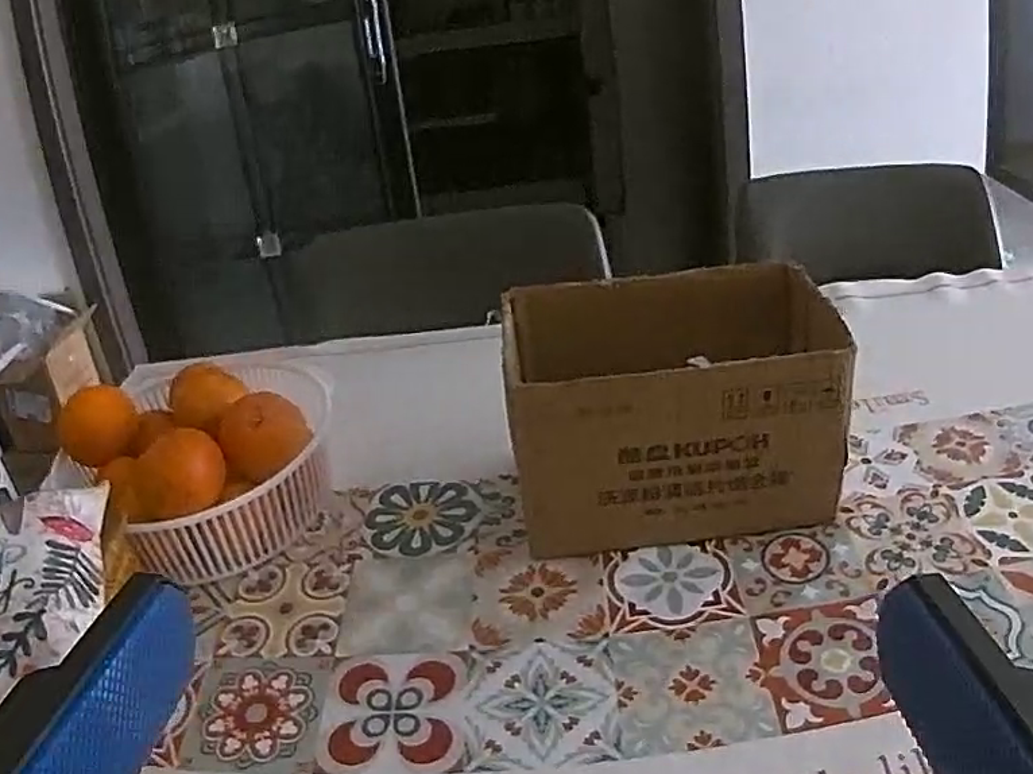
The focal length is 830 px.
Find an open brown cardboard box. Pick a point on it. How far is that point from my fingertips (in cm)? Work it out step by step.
Where the fingertips would meet: at (533, 561), depth ≈ 13.1 cm
Open brown cardboard box: at (677, 407), depth ≈ 53.4 cm
Ahead = object depth − fingertip depth = 53.4 − 13.1 = 40.3 cm
Right of the fingertips ≈ 9.3 cm
Down from the fingertips ≈ 0.6 cm
Total distance = √(ahead² + right² + down²) = √(40.3² + 9.3² + 0.6²) = 41.4 cm
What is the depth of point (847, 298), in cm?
92.0
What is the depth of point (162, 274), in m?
1.930
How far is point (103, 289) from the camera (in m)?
1.818
